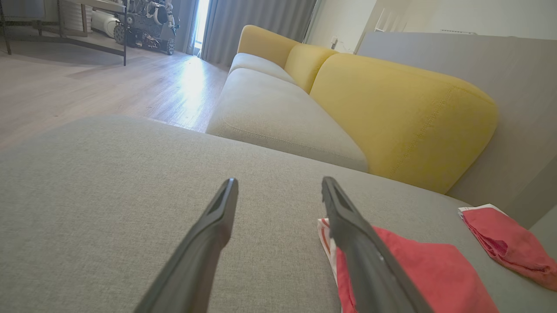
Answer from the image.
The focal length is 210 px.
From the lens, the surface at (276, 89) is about 111.2 centimetres away.
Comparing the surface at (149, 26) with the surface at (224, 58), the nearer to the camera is the surface at (149, 26).
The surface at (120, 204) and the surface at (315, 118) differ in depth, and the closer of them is the surface at (120, 204).
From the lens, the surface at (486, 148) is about 72.4 centimetres away.
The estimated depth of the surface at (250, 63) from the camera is 186.2 centimetres.
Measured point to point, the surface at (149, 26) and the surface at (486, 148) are 346.1 centimetres apart.
